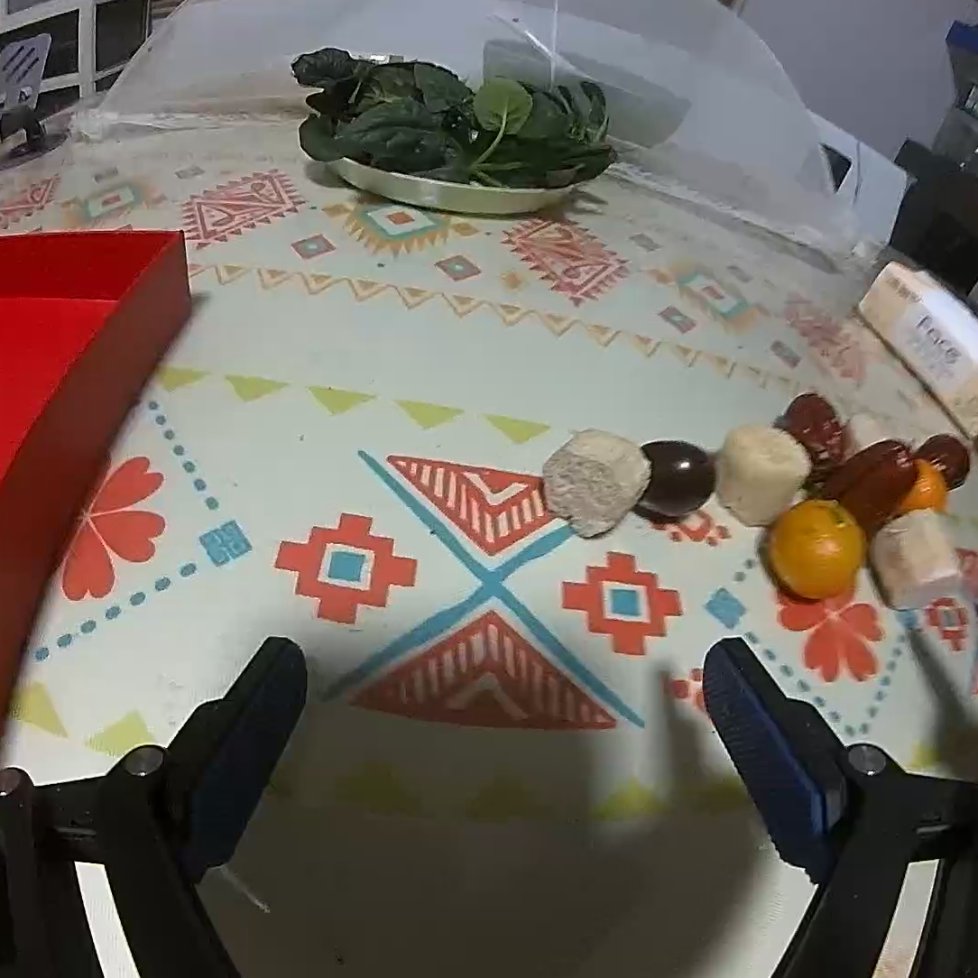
Prompt: How far is the orange at (816, 542) from where the picture was taken, in centimetres?
Response: About 15.4 centimeters

Prompt: The white chunk at (595, 477) — how wide is it in reality, in centimetres?
Response: About 3.1 centimeters

Prompt: If I'm looking through this camera, how far away is the white chunk at (595, 477), in centimetres?
Response: About 15.4 centimeters

Prompt: If I'm looking through this camera, how far away is the dark round fruit at (680, 469), in centimetres?
Response: About 16.3 centimeters

